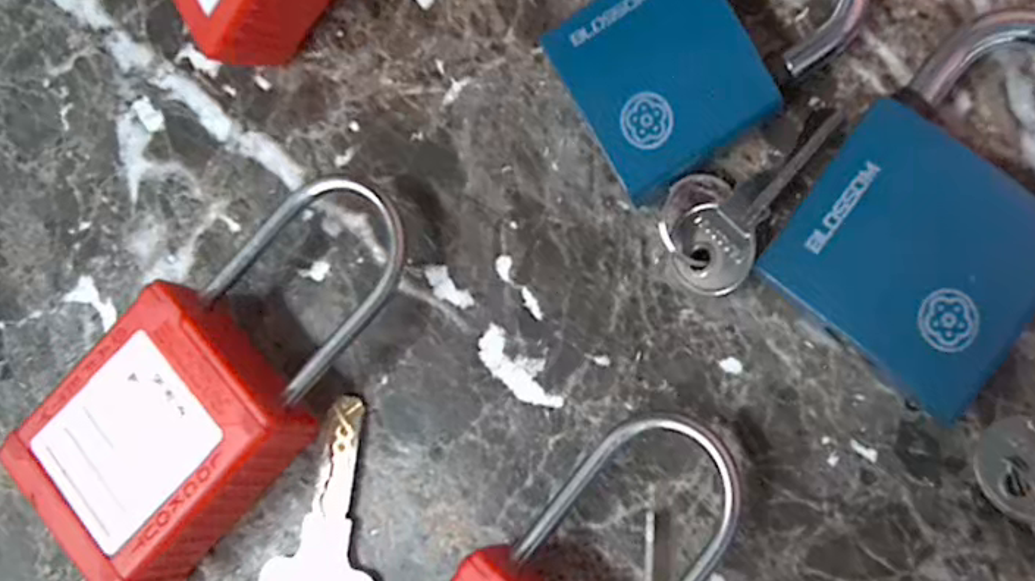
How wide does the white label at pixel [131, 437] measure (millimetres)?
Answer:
Best guess: 30 mm.
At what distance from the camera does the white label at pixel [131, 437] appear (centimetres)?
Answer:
19 cm.
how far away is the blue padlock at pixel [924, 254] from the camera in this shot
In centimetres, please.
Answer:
17 cm.
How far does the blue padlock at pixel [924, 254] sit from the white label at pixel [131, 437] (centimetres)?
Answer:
My estimate is 15 cm.
